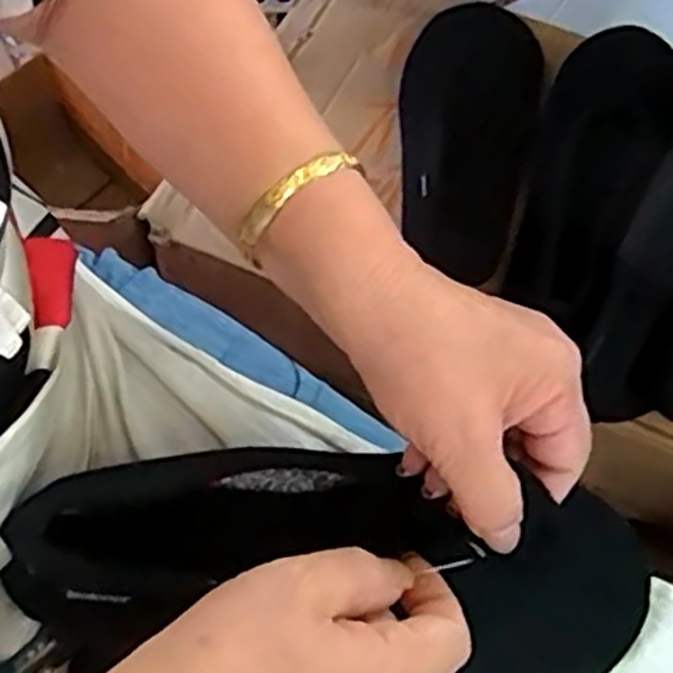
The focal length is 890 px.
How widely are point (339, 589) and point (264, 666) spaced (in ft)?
0.133

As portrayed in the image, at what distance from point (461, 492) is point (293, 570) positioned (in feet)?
0.215

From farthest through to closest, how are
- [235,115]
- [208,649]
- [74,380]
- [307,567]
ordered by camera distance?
[74,380], [235,115], [307,567], [208,649]

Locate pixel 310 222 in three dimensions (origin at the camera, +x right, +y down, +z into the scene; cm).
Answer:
(-0.9, -4.2, 32.5)

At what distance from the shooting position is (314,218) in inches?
12.82

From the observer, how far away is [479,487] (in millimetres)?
314

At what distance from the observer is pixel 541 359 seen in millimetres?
318

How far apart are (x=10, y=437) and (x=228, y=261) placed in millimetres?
338

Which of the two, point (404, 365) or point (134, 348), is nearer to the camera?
point (404, 365)

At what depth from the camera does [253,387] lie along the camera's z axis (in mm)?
431

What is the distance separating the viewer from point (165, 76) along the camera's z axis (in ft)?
1.108

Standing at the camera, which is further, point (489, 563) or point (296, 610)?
point (489, 563)

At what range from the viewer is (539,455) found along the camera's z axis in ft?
1.115

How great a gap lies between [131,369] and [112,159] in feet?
1.831

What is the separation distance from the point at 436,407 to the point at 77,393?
192 mm

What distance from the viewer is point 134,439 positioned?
414 millimetres

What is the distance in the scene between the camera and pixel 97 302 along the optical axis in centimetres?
45.3

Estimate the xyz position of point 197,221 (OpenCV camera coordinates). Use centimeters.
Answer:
(-10.4, -8.6, 66.3)

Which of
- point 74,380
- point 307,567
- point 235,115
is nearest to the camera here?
point 307,567

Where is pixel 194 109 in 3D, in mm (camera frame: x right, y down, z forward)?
(-54, -87, 338)

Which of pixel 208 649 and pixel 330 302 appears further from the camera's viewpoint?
pixel 330 302

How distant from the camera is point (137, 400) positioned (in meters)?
0.425

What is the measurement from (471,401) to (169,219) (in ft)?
1.350
